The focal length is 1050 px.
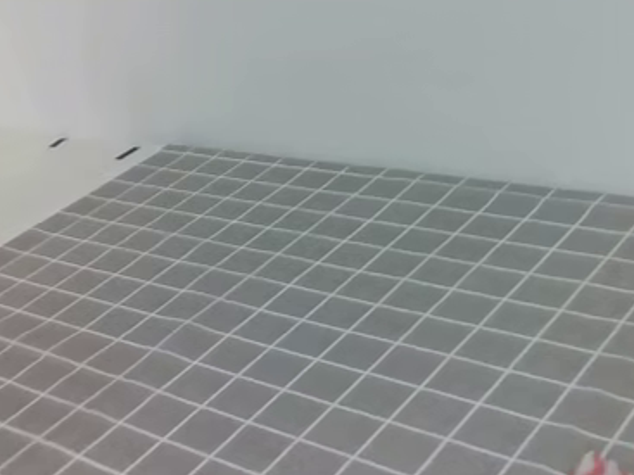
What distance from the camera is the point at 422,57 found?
1.01m

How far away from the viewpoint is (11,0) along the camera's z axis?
1320mm

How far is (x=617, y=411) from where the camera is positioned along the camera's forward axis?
69.3 centimetres

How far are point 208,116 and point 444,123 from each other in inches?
12.72

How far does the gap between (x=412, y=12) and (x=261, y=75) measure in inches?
8.76

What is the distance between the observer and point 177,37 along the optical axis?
46.72 inches

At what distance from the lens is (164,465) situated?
2.412 feet

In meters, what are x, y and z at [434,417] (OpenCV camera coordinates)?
(0.081, 0.124, 0.726)

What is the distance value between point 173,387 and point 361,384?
15.1 cm

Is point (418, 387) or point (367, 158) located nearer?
point (418, 387)

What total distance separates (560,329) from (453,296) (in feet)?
0.34

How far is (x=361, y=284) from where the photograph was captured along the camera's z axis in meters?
0.91

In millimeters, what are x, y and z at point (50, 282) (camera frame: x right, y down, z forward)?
(-257, 43, 1029)

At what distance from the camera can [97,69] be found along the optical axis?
1298 millimetres

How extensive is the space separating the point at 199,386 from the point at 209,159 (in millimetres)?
469

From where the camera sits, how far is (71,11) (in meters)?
1.26

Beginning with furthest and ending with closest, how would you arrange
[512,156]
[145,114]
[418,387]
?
1. [145,114]
2. [512,156]
3. [418,387]

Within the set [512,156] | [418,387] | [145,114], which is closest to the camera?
[418,387]

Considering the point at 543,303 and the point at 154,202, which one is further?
the point at 154,202

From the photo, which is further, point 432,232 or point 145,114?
point 145,114

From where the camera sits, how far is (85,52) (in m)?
1.29

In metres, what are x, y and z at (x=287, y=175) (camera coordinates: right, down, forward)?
(-0.032, -0.068, 1.154)

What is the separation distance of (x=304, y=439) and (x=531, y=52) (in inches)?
16.41
